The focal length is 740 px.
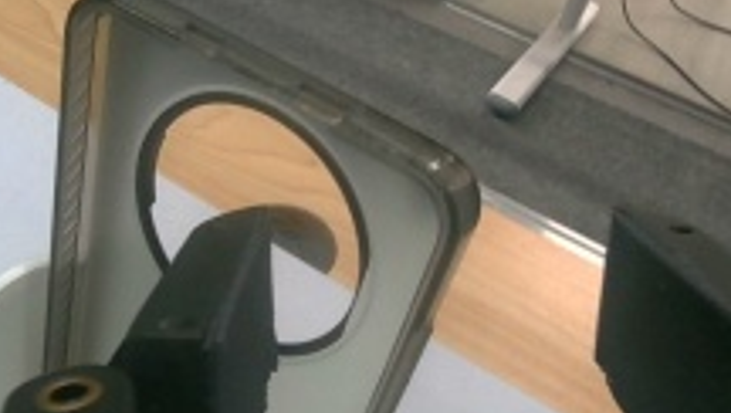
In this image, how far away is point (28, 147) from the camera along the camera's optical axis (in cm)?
32.0

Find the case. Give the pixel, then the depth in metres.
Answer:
[404,225], 0.120 metres

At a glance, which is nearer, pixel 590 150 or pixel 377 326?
pixel 377 326

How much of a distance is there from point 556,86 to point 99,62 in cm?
153.5

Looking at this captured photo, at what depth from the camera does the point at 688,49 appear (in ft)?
5.772

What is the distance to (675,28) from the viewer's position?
5.920 feet

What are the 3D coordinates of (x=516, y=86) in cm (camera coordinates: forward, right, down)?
(148.6, 30.3, -24.1)

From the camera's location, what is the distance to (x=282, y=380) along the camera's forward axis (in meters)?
0.146

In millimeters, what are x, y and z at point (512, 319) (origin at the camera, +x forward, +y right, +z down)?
(319, 64, 50)

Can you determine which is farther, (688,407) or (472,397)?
(472,397)

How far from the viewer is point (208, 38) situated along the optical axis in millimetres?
125

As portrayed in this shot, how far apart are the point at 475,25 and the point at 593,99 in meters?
0.323

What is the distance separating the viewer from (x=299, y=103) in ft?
0.383

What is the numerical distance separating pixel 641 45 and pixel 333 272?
161.4 cm

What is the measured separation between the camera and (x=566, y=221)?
1.311 metres

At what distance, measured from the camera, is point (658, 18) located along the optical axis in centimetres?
182.5

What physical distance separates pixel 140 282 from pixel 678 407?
112 millimetres

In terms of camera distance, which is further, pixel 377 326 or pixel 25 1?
pixel 25 1
